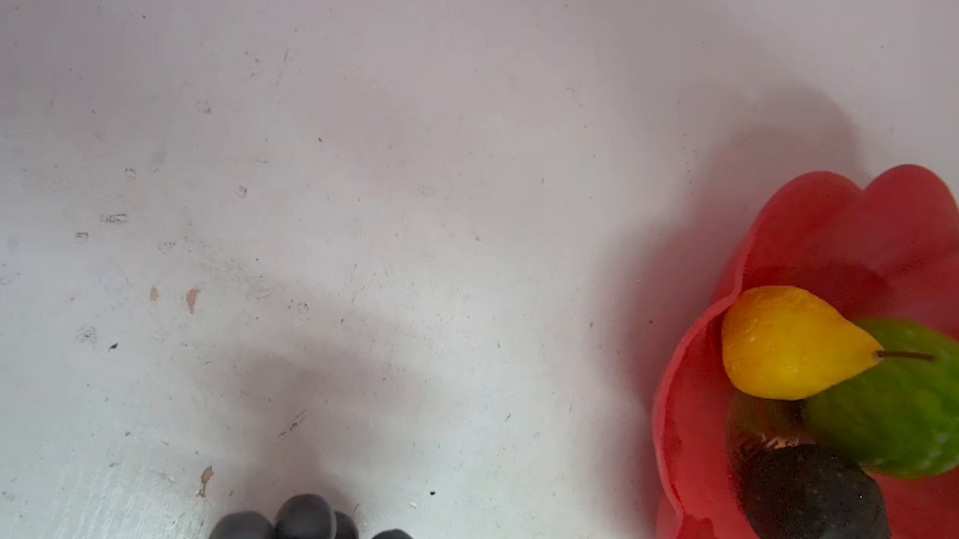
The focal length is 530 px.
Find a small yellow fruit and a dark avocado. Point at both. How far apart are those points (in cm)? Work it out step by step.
Small yellow fruit: at (791, 346), depth ≈ 23.6 cm
Dark avocado: at (812, 502), depth ≈ 24.9 cm
Offset across the image ≈ 7.2 cm
Depth offset = 24.9 - 23.6 = 1.3 cm
Total distance = √(offset across the image² + depth offset²) = √(7.2² + 1.3²) = 7.3 cm
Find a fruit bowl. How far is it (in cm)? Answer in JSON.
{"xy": [869, 245], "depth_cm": 27.4}
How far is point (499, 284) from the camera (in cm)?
23.3
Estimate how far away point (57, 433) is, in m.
0.180
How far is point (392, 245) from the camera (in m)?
0.215
